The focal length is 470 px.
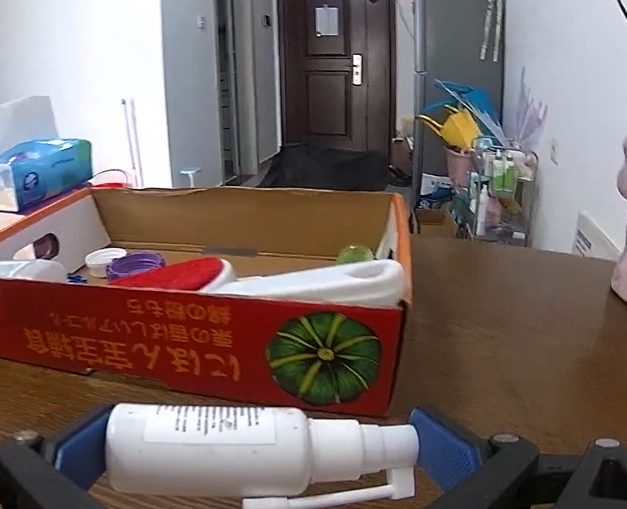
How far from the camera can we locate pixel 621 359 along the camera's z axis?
296 mm

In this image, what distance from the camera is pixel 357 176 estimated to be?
164.4 cm

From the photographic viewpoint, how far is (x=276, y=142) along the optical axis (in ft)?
15.60

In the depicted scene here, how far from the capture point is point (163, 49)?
252.8 centimetres

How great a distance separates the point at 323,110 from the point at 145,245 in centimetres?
438.7

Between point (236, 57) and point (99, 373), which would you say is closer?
point (99, 373)

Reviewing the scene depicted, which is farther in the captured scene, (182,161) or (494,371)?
(182,161)

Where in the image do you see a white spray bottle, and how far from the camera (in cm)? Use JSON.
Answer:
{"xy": [216, 450], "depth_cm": 10.5}

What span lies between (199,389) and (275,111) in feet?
15.16

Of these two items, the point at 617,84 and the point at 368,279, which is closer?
the point at 368,279

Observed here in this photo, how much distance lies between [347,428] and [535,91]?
2132 mm

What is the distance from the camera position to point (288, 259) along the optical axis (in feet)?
1.49

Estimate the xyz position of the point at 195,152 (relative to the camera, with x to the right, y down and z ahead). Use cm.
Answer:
(-79.8, -71.1, 312.6)

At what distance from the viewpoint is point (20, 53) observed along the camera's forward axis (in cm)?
265.8

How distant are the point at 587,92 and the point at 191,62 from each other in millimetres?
2487

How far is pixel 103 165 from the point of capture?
2.86 m

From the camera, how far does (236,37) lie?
374.8 cm

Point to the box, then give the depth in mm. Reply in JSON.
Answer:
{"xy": [140, 336], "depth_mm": 249}

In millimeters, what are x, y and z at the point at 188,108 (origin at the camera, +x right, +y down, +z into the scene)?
(-811, -988, 2950)
